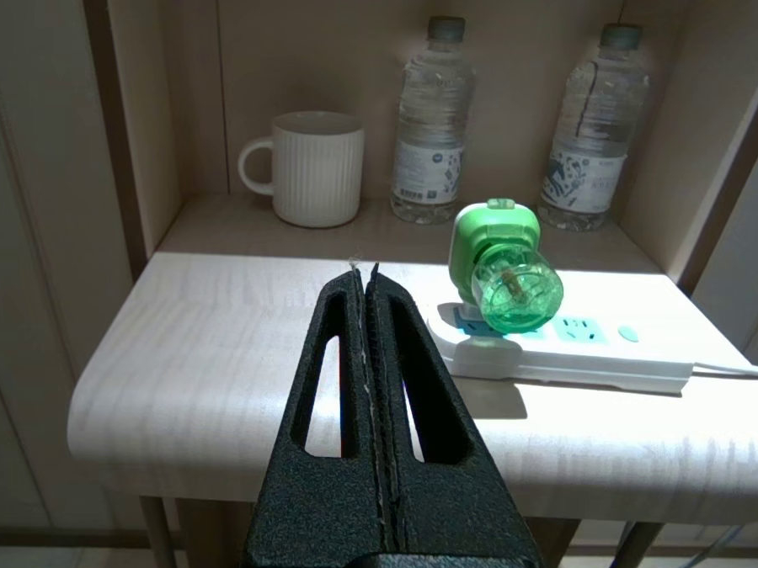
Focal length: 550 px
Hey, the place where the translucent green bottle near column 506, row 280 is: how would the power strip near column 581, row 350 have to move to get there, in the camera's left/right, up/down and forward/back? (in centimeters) Left 6.3 centimeters / up 4.2 centimeters / back 4.4 centimeters.
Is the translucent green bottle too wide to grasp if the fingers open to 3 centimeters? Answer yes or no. Yes.
